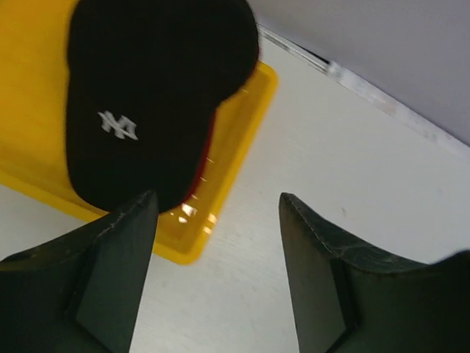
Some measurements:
A puck slides from the black hat horizontally toward the right border of the image. Will it go over the image's central vertical line?
A: no
B: yes
Answer: B: yes
Relative to the black hat, is steering to the left a move away from or toward it?
A: away from
B: toward
Answer: B: toward
Suppose you trimmed away the left half of the picture. Would most of the yellow tray at (x=22, y=0) remain?
A: yes
B: no
Answer: B: no
